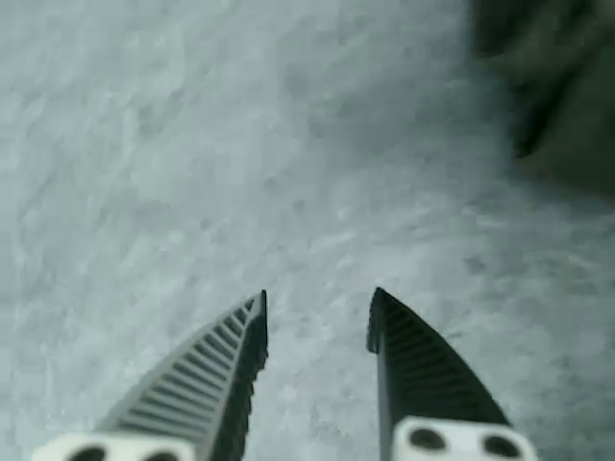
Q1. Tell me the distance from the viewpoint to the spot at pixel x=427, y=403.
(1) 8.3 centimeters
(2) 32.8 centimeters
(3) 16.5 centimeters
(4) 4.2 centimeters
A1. 1

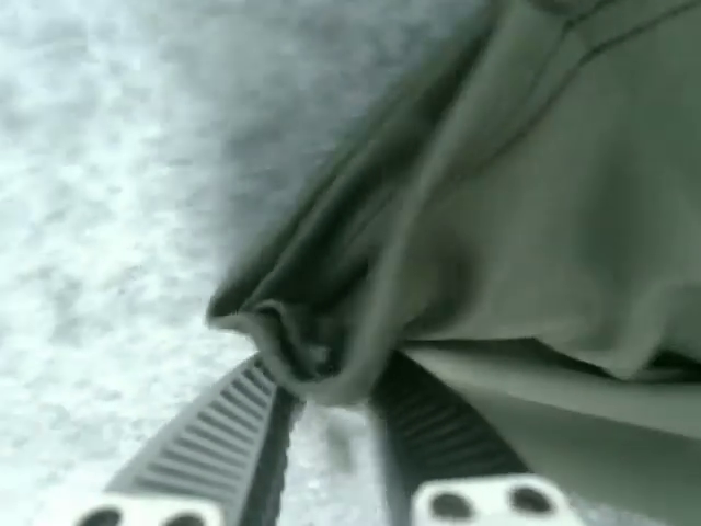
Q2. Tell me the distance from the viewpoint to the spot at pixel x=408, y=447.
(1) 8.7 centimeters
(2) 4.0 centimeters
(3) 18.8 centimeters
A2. 1

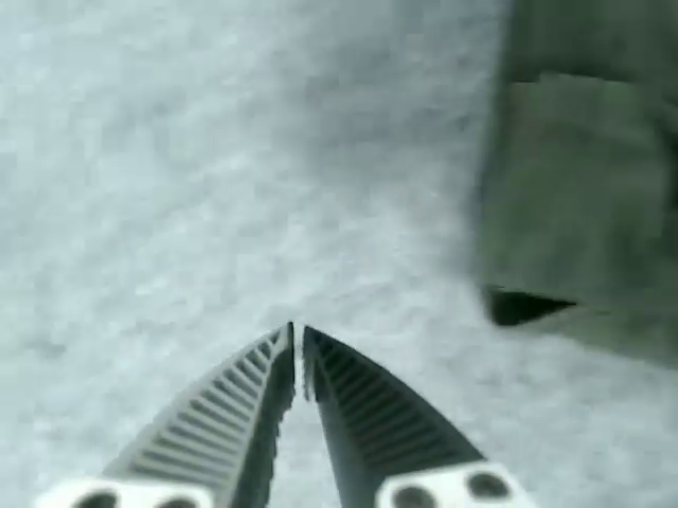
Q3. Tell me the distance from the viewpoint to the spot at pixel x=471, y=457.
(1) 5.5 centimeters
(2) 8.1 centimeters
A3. 2

